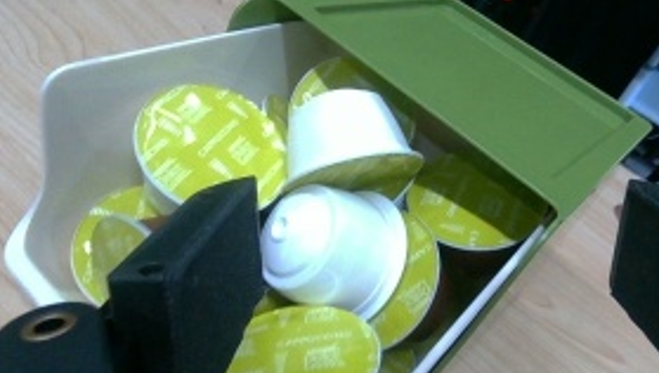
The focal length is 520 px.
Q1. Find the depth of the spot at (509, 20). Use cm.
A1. Close to 191 centimeters.

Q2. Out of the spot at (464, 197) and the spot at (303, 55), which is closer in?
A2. Looks like the spot at (464, 197).

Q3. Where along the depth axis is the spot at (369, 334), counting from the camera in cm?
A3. Looks like 15 centimeters.

